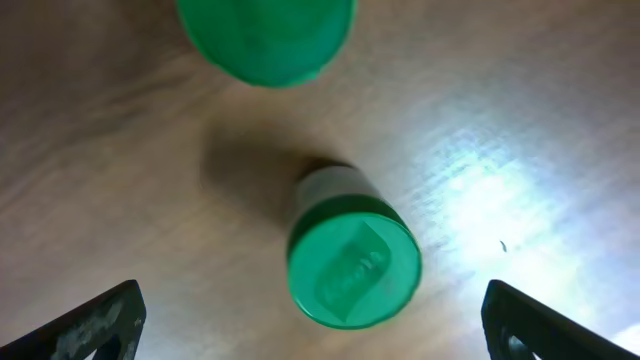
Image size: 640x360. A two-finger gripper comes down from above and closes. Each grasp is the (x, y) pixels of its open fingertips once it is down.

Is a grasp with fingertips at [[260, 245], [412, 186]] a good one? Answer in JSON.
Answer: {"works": true}

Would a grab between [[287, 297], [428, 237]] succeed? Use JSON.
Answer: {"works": true}

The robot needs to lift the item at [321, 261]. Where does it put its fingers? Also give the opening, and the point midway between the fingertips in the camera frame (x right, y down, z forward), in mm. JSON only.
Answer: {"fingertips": [[272, 266], [420, 219]], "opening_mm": 87, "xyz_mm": [16, 36, 182]}

